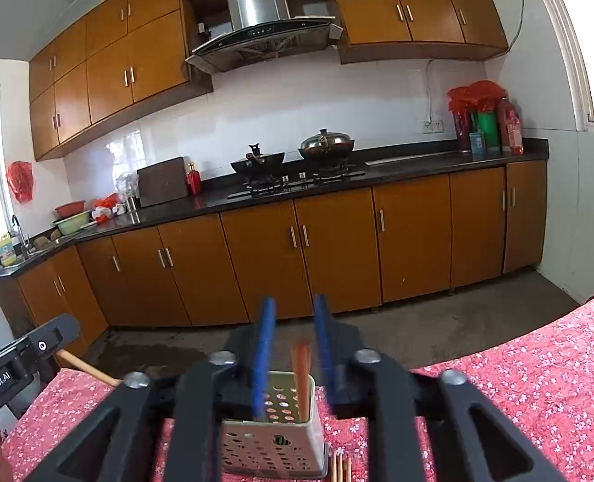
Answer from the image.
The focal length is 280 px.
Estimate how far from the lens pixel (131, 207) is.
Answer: ~1.831 m
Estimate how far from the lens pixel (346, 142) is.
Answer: ~1.392 m
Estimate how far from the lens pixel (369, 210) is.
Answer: ~1.285 m
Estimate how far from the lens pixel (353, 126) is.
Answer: ~1.670 m
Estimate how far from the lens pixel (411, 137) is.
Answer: ~1.660 m
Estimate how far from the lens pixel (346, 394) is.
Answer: ~0.073 m
